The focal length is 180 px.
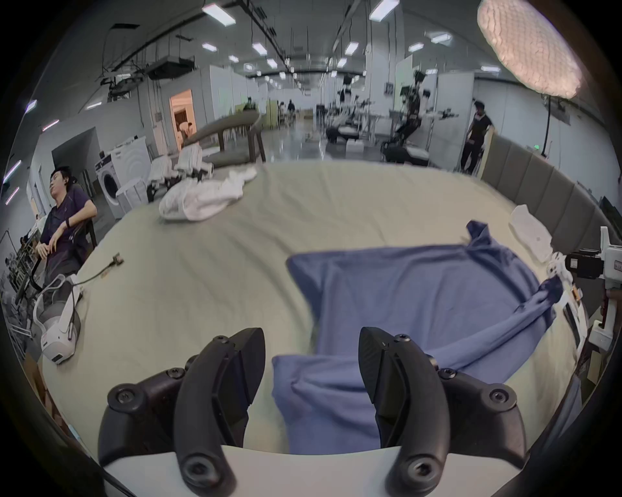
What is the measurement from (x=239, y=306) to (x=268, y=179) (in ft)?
1.72

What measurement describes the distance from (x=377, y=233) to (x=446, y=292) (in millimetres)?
195

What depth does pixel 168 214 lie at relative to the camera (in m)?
0.43

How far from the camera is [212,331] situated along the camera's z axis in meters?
0.23

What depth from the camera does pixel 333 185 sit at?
1.920ft

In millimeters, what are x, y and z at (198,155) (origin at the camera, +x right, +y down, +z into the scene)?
(-482, -398, 620)

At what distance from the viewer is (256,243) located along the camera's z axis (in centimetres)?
36.7

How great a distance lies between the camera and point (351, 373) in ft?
0.58

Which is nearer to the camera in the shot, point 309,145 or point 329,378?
point 329,378

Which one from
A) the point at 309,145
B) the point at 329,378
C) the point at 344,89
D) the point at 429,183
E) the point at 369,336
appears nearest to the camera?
the point at 369,336

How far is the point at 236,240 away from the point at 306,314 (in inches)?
8.99

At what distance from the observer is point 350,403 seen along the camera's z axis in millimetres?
155

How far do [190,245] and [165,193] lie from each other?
21.25 inches

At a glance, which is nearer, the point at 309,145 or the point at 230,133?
the point at 309,145

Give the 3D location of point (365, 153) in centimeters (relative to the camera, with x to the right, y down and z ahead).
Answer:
(97.4, -172.9, 293.3)

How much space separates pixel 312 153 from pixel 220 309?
3.31 meters

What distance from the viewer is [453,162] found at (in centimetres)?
209.0

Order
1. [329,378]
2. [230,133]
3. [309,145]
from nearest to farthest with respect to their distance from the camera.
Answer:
[329,378], [309,145], [230,133]

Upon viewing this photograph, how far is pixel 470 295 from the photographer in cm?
25.7

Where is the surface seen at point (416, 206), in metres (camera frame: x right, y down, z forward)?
(0.320, -0.131, 0.495)

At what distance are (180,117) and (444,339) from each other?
8.18m

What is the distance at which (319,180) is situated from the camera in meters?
0.62

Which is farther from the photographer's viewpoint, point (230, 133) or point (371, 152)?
point (230, 133)
